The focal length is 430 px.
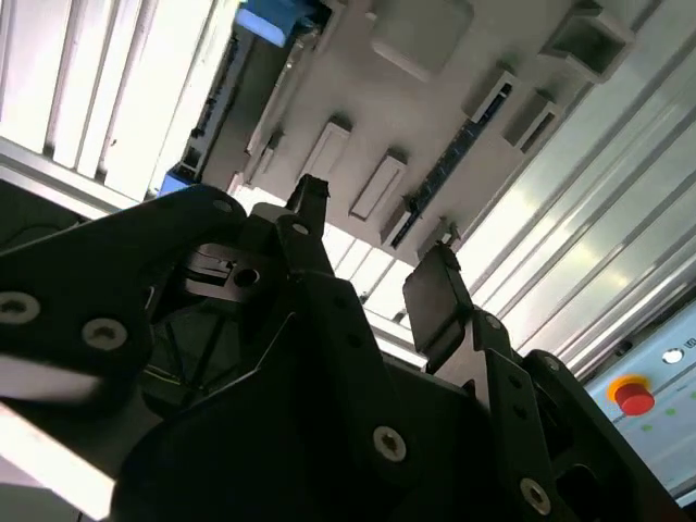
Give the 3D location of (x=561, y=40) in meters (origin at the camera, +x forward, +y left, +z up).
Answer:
(0.265, -0.134, 0.135)

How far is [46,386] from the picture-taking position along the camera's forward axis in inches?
2.21

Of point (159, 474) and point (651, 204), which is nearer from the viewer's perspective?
point (159, 474)

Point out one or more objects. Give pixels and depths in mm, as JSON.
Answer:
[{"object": "grey fixture", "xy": [422, 38], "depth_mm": 153}]

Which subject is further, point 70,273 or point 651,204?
point 651,204

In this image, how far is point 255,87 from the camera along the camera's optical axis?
15.4 cm

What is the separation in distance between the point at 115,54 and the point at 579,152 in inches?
13.29

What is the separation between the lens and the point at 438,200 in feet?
1.091

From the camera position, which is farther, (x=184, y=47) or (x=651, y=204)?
(x=651, y=204)

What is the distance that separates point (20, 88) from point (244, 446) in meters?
0.358

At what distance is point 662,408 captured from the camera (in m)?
0.414

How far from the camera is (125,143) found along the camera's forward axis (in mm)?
324

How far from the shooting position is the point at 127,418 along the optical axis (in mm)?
62

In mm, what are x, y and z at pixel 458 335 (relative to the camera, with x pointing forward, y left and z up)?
(119, -31, -21)

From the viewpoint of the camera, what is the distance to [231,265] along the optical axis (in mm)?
102

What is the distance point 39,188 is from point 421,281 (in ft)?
1.112

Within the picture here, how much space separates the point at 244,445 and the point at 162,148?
0.312m

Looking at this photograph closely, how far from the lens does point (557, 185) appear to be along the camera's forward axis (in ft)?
1.092
